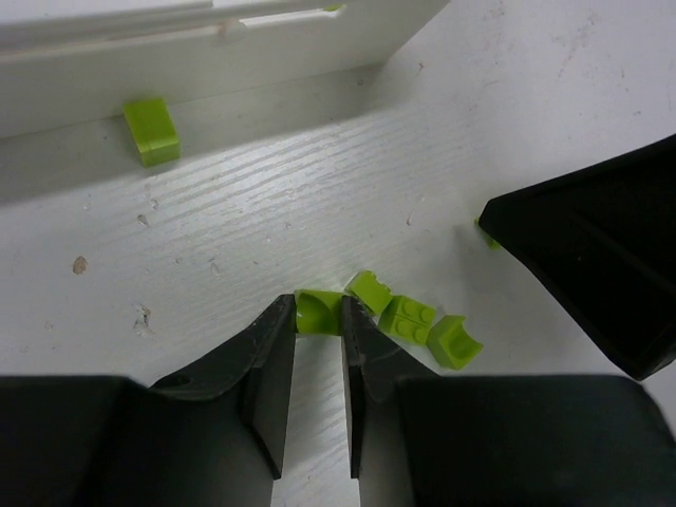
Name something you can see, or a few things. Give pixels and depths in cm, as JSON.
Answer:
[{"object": "bright green brick", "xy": [317, 314], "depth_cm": 15.2}]

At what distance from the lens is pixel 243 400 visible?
0.247 feet

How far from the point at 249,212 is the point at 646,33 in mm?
262

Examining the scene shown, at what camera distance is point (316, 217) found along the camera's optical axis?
0.163m

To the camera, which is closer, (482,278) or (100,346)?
(100,346)

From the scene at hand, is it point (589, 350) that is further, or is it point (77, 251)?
point (589, 350)

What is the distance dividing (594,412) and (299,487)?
142 mm

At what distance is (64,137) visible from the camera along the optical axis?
13.6cm

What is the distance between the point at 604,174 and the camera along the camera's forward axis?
12.2 cm

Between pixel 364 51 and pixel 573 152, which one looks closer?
pixel 364 51

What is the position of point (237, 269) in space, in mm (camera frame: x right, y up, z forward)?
(-38, -4, 151)

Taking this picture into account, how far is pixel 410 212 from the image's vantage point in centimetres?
17.7

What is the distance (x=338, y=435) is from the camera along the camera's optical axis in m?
0.157

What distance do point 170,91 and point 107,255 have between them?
0.059m

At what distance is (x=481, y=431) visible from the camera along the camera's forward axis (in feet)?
0.102

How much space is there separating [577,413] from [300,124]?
15.2cm

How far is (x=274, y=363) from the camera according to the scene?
10.4cm

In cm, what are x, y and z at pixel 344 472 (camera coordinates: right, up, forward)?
(0.2, -8.1, 15.6)
